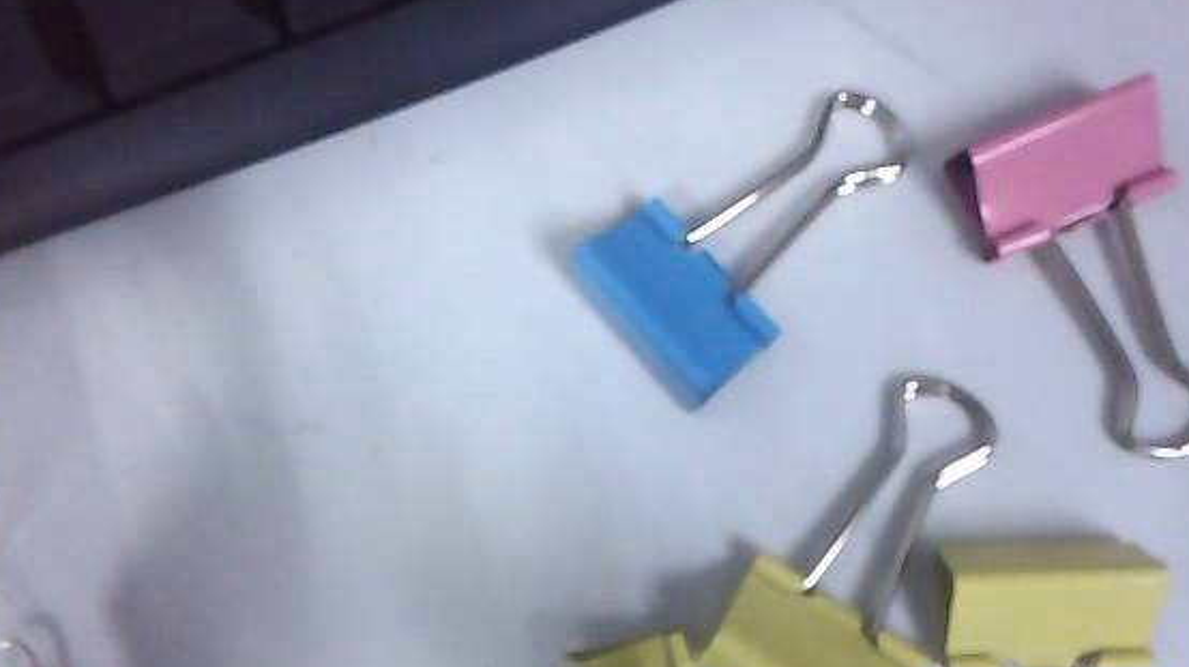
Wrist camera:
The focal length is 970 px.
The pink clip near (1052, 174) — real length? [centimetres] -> 2.6 cm
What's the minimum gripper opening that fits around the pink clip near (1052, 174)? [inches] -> 0.6 in
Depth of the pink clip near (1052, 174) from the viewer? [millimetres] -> 127 mm
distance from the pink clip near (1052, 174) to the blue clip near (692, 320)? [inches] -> 2.0 in
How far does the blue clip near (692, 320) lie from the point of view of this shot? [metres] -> 0.127 m
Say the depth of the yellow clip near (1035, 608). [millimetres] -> 120 mm
